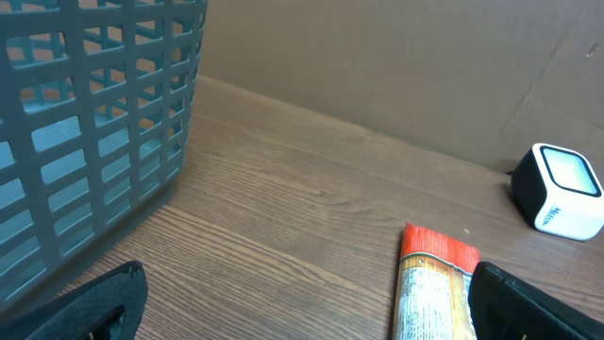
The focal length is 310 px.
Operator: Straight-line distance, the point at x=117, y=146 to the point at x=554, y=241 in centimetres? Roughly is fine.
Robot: 54
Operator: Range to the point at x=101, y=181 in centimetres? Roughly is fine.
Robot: 21
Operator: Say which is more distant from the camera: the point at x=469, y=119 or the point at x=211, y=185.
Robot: point at x=469, y=119
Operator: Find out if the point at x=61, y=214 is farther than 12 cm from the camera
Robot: Yep
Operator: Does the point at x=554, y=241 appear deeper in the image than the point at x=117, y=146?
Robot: Yep
